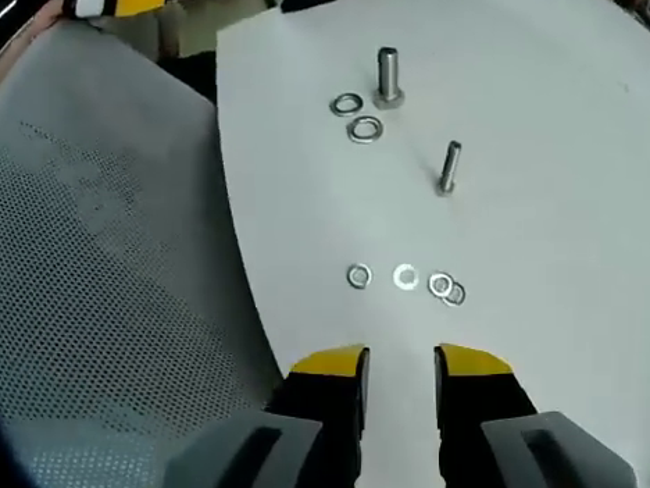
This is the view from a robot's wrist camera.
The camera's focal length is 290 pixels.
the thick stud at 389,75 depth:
24.7 cm
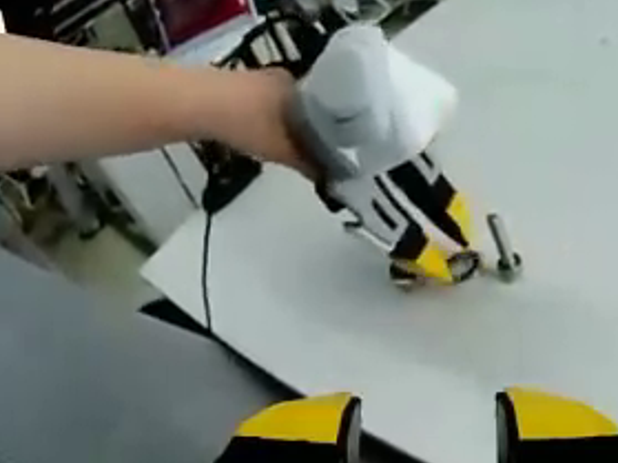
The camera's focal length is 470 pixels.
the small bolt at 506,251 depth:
32.2 cm
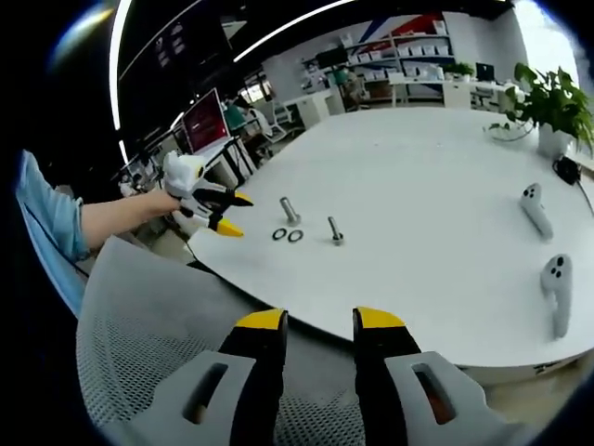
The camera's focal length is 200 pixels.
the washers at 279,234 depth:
43.5 cm
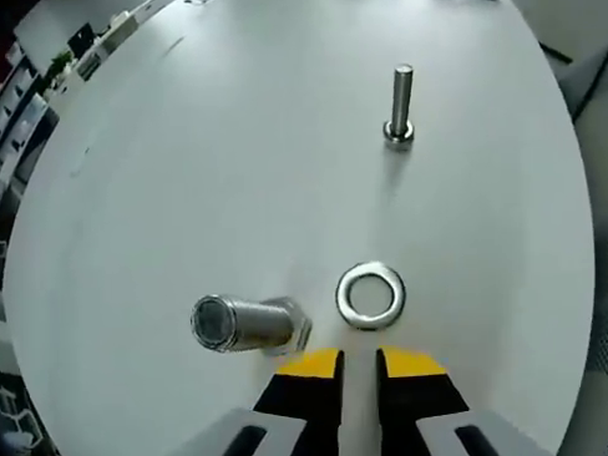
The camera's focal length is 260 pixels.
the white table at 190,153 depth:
20.7 cm
